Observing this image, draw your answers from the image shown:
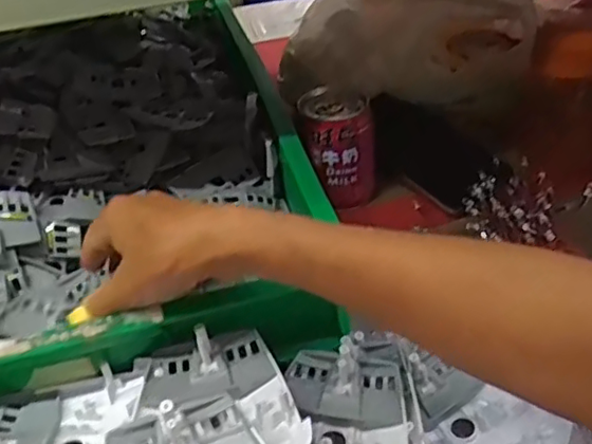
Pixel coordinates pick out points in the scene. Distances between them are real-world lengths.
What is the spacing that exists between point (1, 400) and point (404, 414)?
243 millimetres

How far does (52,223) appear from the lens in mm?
484

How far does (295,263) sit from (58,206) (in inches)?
10.62

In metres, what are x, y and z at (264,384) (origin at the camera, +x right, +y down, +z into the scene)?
(-0.018, 0.095, 0.379)

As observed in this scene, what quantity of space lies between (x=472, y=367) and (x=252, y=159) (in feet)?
1.056

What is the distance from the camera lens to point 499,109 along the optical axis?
62.4 centimetres

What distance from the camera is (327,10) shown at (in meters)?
0.650

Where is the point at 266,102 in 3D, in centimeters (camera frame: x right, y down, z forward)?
(-2.6, -10.6, 57.3)

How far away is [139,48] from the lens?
2.110 feet

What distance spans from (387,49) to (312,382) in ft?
1.128

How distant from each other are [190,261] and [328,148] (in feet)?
0.760

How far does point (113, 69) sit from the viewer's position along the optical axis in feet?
2.013

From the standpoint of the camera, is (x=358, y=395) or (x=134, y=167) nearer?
(x=358, y=395)

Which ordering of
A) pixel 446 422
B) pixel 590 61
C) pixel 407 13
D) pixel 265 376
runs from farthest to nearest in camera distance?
pixel 407 13
pixel 590 61
pixel 446 422
pixel 265 376

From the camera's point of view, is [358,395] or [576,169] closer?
[358,395]

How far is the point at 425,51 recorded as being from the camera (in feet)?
2.072

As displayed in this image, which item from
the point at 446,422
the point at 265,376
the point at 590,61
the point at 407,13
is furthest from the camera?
the point at 407,13

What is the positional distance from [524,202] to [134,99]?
1.174 feet

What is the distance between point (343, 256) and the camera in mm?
297

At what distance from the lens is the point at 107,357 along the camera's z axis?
410mm

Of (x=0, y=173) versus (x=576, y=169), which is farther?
(x=576, y=169)

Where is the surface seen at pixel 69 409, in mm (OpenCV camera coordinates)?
(-138, 114, 397)

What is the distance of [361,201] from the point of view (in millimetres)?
567
